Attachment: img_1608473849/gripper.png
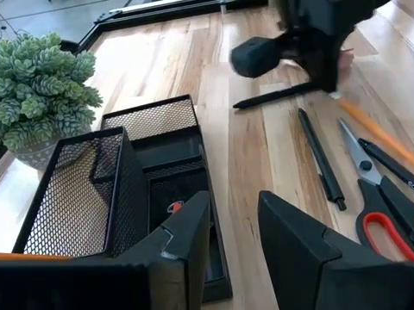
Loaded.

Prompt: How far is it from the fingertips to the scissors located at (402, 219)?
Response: 17.6 centimeters.

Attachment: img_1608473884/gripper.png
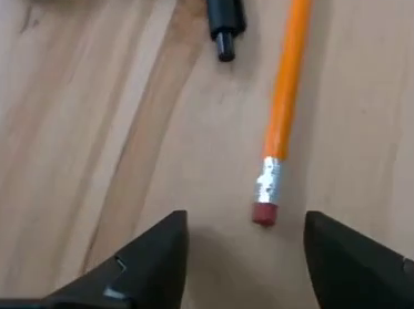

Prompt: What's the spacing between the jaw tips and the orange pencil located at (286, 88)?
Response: 5.0 centimeters.

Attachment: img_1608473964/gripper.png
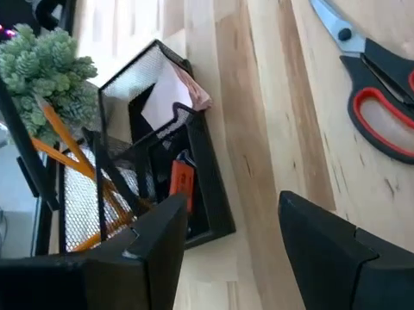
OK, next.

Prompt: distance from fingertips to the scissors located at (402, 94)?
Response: 16.4 centimeters.

